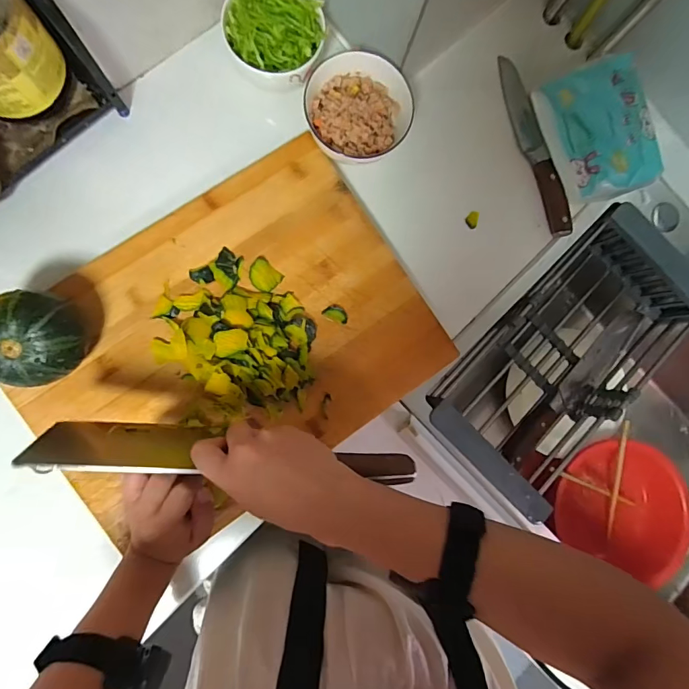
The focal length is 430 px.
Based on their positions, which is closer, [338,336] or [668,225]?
[338,336]

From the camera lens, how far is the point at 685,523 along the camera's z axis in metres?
0.681

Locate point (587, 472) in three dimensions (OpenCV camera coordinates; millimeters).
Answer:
(432, 227, 767)

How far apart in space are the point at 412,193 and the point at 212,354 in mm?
315

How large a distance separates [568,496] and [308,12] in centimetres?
79.4

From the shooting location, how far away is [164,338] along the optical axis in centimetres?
45.3

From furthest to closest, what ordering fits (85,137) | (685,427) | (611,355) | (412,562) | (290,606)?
(685,427)
(611,355)
(85,137)
(290,606)
(412,562)

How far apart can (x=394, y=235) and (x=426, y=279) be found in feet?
0.231

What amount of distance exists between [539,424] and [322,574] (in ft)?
1.122

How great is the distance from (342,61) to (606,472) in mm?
743

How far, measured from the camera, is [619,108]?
46.3 cm

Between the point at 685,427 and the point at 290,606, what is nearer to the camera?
the point at 290,606

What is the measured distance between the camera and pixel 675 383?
2.621ft

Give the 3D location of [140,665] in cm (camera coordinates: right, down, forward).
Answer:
(-17.1, 26.9, 36.1)

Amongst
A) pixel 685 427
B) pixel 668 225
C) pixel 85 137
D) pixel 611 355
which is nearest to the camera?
pixel 85 137

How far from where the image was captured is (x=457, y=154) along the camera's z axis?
52.5 centimetres

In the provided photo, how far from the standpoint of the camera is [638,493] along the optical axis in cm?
72.6

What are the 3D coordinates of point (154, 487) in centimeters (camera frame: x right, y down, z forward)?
(-16.4, 12.3, 37.2)

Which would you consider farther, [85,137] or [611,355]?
[611,355]

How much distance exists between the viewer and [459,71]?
1.704 ft

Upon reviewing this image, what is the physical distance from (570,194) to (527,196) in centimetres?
4.8

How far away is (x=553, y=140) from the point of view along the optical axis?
20.24 inches

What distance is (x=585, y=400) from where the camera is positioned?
1.999 ft
